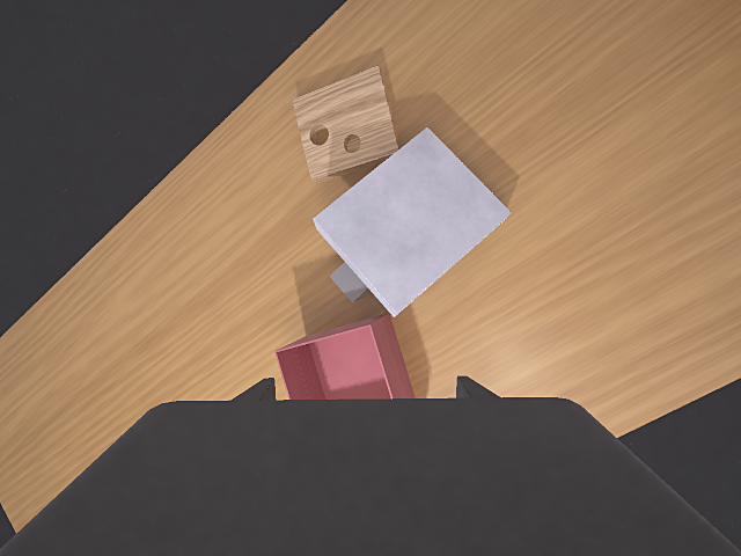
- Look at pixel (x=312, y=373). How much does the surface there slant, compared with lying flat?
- about 88°
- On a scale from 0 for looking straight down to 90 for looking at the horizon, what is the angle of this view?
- about 17°
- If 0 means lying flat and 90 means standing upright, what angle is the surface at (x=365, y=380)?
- about 0°
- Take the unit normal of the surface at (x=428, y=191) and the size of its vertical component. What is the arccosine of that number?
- about 23°
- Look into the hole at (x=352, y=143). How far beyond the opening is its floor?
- about 1.4 cm
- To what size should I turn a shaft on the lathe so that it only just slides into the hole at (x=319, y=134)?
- about 2.8 cm
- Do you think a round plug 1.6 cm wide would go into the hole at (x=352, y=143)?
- yes
